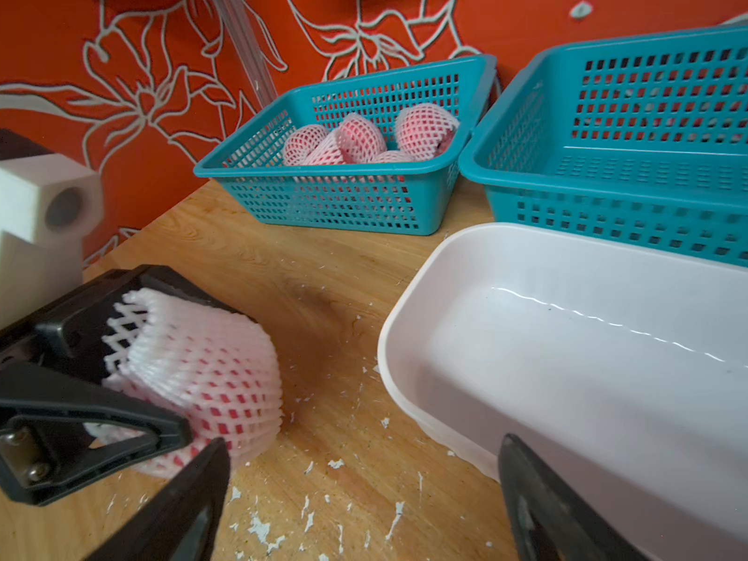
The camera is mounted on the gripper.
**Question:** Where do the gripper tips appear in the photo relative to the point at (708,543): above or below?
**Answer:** above

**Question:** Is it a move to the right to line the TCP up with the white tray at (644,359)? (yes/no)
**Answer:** yes

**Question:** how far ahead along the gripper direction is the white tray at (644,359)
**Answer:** 10.9 cm

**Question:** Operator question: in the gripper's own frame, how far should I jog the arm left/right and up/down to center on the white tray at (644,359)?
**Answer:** 19.2 cm to the right / 5.9 cm down

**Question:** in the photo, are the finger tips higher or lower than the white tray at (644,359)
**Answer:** lower

